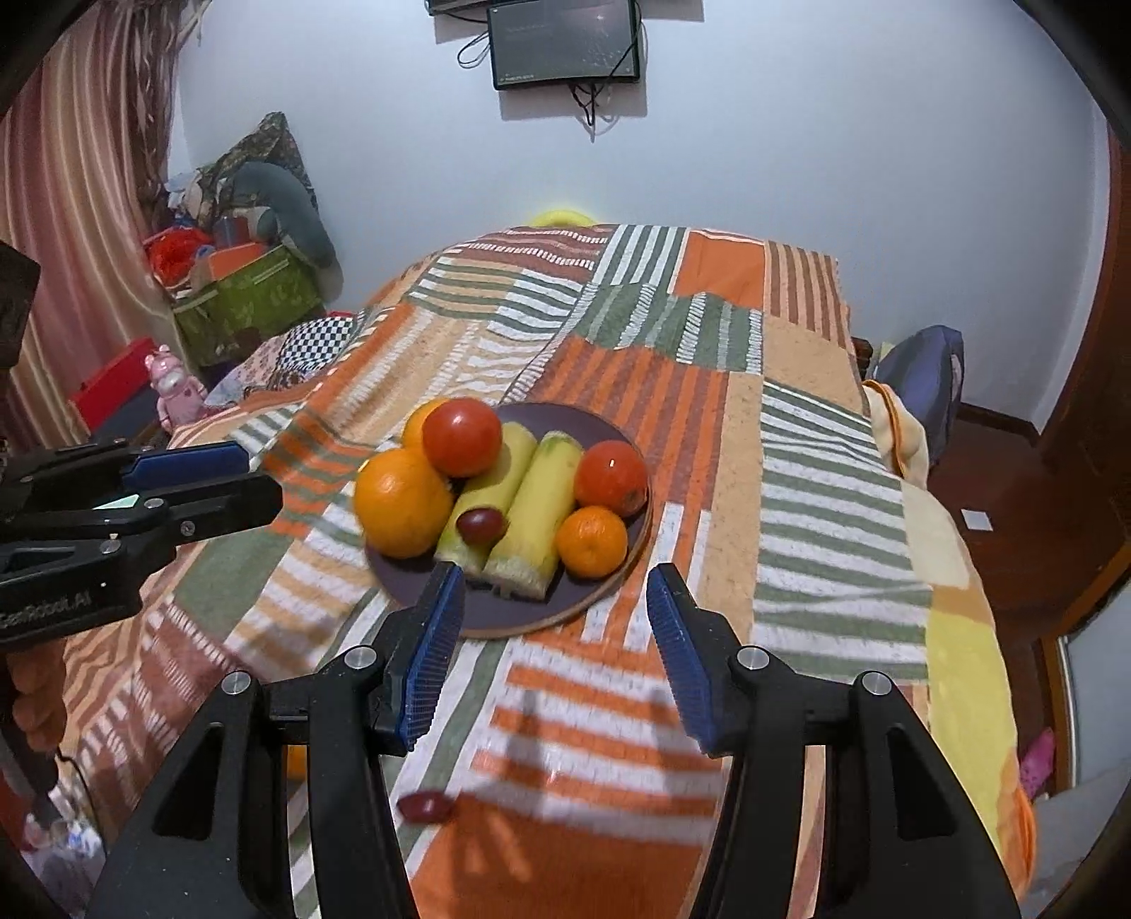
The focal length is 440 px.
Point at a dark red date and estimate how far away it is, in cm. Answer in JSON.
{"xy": [483, 524], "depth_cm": 23.1}
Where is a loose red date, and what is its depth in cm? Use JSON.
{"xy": [425, 806], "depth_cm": 14.4}
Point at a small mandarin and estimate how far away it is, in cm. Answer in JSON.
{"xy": [592, 541], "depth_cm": 22.2}
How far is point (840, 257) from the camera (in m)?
0.996
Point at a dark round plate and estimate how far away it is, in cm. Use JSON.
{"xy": [488, 612], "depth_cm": 23.2}
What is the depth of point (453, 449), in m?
0.248
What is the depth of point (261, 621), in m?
0.236
